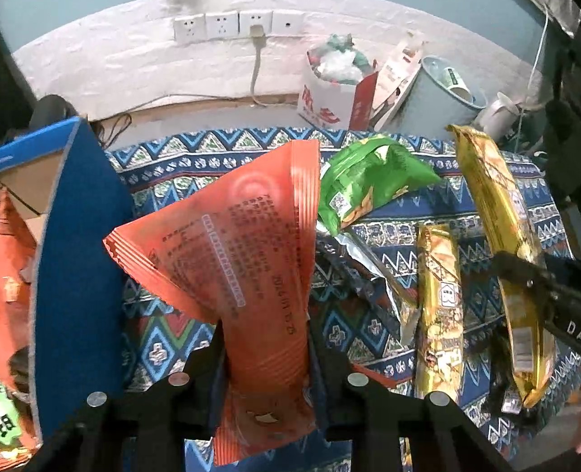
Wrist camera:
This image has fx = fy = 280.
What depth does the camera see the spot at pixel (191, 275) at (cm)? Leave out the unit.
10.2
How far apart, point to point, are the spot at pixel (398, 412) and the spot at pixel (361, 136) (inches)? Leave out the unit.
10.8
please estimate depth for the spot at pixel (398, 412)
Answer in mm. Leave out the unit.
63
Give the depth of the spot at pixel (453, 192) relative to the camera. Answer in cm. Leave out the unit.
29.7
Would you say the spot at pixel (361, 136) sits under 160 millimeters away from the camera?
No.
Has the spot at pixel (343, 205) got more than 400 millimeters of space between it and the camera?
No.
